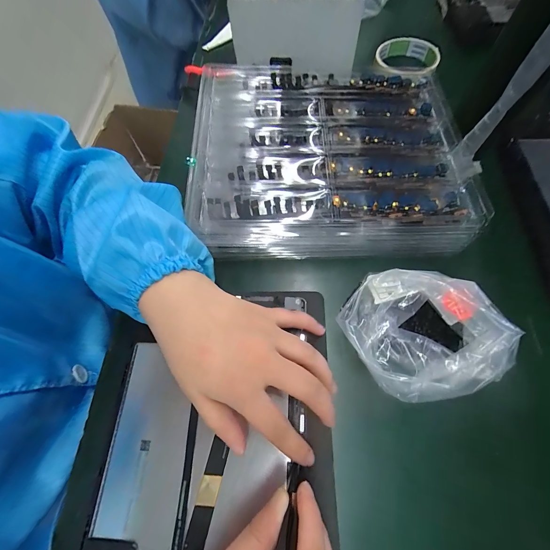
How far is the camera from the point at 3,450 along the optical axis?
20.3cm

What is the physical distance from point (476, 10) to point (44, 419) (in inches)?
31.93

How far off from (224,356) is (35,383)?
0.575ft

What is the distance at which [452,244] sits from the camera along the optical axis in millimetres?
260

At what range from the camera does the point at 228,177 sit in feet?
0.904

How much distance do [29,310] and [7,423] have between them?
8.8 cm

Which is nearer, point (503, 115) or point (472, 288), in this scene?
point (472, 288)

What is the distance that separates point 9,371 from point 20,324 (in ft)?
0.127

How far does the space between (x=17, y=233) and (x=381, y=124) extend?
36.7 cm

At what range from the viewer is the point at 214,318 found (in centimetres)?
18.7

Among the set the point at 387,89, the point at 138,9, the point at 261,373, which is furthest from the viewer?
the point at 138,9

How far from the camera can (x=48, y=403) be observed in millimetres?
234

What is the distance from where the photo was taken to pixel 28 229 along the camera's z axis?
0.235 meters

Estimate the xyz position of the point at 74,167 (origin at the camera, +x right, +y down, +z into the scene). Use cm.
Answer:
(-19.1, -10.2, 25.9)

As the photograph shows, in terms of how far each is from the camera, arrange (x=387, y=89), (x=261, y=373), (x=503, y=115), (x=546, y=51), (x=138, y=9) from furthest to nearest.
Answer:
1. (x=138, y=9)
2. (x=387, y=89)
3. (x=503, y=115)
4. (x=546, y=51)
5. (x=261, y=373)

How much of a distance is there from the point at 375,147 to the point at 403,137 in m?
0.037

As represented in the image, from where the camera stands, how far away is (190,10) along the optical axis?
1.820 feet

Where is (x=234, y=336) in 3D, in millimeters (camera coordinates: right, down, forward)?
(-27, 41, 183)

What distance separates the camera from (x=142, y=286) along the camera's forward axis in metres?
0.189

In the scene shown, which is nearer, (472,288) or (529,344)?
(472,288)

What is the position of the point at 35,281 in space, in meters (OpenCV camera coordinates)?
(-0.210, 0.006, 0.237)

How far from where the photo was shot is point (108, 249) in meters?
0.186

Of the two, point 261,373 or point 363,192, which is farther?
point 363,192
